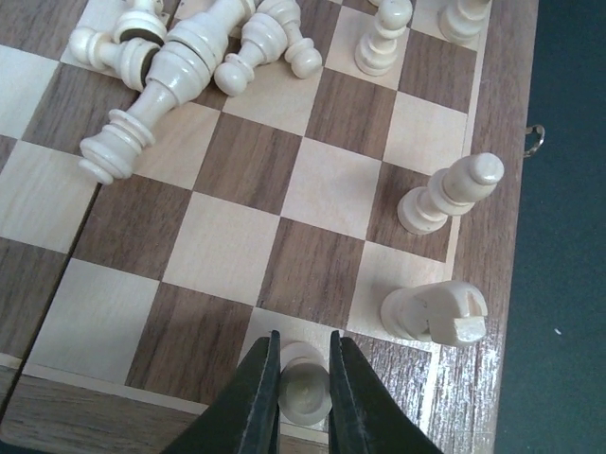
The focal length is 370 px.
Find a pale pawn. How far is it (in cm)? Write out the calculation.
Pixel: (263, 37)
Opposite edges: (219, 88), (277, 23)
Apparent size = sqrt((277 - 219)^2 + (88 - 23)^2) = 87 px
True size: about 2.9 cm
Depth = focal length * true size / apparent size = 370 * 2.9 / 87 = 12.3 cm
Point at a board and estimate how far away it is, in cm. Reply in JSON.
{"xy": [251, 226], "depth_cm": 12.2}
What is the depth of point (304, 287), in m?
0.12
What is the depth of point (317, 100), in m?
0.14
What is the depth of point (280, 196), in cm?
12.6
